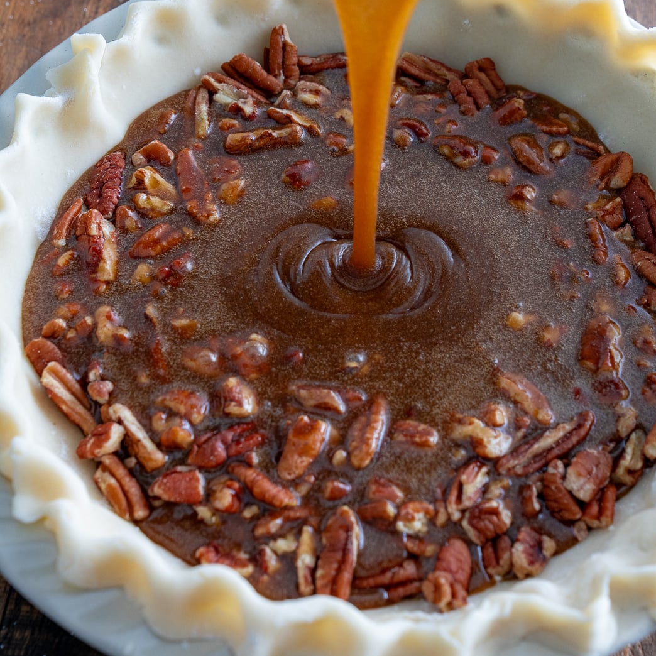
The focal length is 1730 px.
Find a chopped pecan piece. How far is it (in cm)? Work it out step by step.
Position in the image: (338, 553)
Edges: (332, 594), (345, 506)
Apparent size = √((345 - 332)² + (594 - 506)²) = 89 px
Physical size ≈ 2.6 cm
Distance from the camera = focal length × physical size / apparent size = 1730 × 2.6 / 89 = 50.5 cm
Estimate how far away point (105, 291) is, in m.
0.565
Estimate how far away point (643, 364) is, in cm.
55.2
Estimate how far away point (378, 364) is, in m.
0.548
